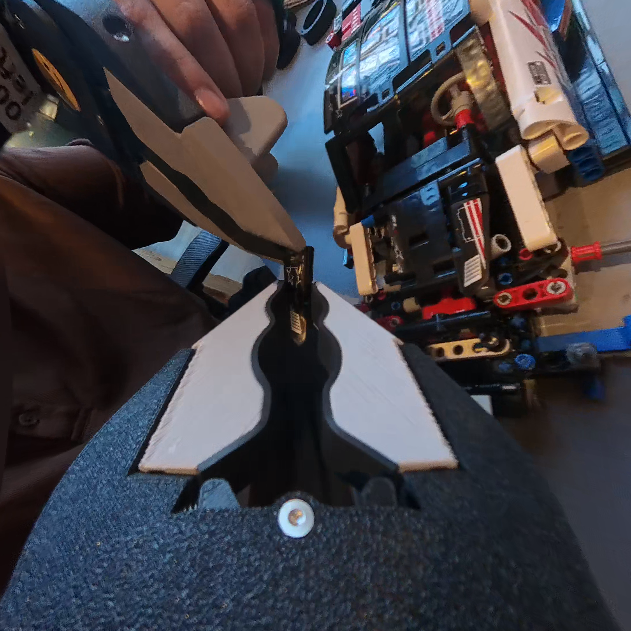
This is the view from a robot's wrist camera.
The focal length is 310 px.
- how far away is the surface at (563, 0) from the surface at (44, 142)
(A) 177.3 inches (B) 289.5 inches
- (A) 177.3 inches
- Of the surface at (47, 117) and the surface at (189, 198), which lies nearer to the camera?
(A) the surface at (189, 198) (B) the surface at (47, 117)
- (A) the surface at (189, 198)
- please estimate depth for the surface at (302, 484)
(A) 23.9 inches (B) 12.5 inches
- (B) 12.5 inches
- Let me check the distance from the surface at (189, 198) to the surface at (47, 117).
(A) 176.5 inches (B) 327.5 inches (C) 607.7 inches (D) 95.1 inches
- (A) 176.5 inches
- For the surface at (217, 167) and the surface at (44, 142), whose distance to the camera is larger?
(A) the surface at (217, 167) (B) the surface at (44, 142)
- (B) the surface at (44, 142)
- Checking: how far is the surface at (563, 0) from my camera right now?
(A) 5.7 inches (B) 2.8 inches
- (A) 5.7 inches
